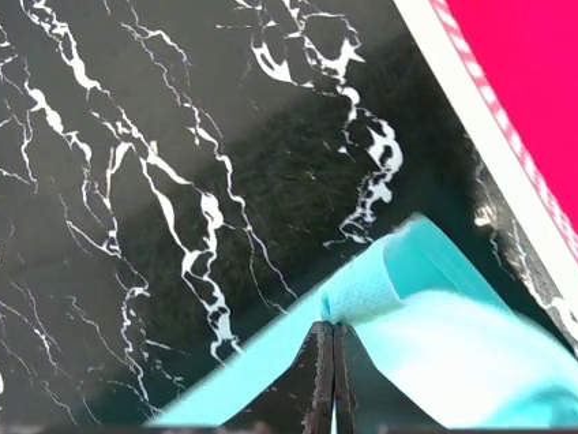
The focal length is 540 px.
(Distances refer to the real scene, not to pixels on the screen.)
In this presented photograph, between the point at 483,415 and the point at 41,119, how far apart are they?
0.974 feet

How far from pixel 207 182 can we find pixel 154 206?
0.125 feet

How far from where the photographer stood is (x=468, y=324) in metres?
0.210

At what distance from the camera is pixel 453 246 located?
274mm

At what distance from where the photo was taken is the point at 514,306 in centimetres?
27.3

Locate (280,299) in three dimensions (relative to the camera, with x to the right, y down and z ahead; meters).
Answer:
(-0.005, 0.049, 0.313)

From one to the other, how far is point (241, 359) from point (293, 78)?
167 millimetres

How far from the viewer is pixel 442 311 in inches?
8.18

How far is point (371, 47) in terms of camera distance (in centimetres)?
27.5

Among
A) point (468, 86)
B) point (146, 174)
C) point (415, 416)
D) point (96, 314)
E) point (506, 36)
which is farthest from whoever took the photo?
point (96, 314)

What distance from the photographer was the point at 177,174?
12.54 inches

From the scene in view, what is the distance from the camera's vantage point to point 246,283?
0.318 metres

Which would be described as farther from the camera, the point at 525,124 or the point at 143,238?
the point at 143,238

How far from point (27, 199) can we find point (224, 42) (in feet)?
0.533

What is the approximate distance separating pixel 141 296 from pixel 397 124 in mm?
188

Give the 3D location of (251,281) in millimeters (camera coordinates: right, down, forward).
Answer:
(-22, 38, 317)

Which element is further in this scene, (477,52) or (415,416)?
(477,52)

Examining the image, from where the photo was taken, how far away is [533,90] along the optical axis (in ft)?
0.791

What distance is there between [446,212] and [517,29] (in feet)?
0.303

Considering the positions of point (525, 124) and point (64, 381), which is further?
point (64, 381)

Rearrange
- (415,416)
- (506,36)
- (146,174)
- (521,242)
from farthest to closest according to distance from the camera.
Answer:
(146,174), (521,242), (506,36), (415,416)

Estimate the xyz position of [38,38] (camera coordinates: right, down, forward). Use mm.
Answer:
(-143, -101, 330)

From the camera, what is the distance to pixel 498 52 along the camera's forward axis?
24.3cm
